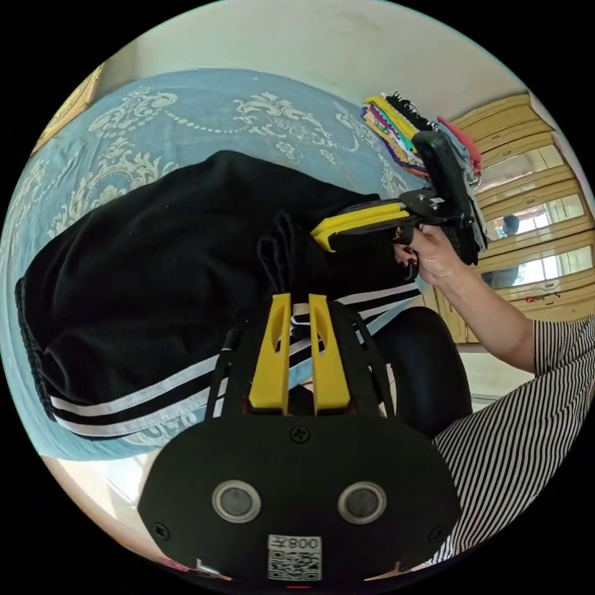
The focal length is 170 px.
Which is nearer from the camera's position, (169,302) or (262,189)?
(169,302)

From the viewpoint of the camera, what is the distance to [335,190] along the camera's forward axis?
333mm

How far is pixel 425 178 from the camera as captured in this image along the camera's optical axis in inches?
31.91

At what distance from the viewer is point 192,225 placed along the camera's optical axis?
20.6 cm

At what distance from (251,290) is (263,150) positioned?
328 millimetres

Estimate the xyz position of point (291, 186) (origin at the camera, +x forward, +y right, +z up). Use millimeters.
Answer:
(289, -11, 208)

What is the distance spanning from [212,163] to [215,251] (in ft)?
0.543

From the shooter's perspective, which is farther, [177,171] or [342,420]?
[177,171]

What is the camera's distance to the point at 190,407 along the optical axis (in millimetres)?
158

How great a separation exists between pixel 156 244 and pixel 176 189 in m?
0.090

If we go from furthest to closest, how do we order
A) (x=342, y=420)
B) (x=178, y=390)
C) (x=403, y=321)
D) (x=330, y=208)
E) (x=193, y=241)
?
(x=403, y=321) → (x=330, y=208) → (x=193, y=241) → (x=178, y=390) → (x=342, y=420)

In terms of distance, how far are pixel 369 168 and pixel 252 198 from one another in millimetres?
504

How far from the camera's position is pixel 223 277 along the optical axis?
0.722ft

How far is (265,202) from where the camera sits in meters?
0.265

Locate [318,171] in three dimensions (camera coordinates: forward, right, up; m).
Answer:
(0.366, 0.052, 0.311)

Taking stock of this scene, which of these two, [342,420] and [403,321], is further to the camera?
[403,321]

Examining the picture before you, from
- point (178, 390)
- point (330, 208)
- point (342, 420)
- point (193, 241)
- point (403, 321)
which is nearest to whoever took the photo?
point (342, 420)

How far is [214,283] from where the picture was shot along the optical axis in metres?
0.214

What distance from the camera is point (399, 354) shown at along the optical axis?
41.4 centimetres

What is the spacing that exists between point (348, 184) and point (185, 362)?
1.731ft

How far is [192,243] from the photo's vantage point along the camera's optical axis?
205mm

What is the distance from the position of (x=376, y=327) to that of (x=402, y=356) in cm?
17.2

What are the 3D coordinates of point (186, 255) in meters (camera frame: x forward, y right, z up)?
(0.199, -0.146, 0.056)
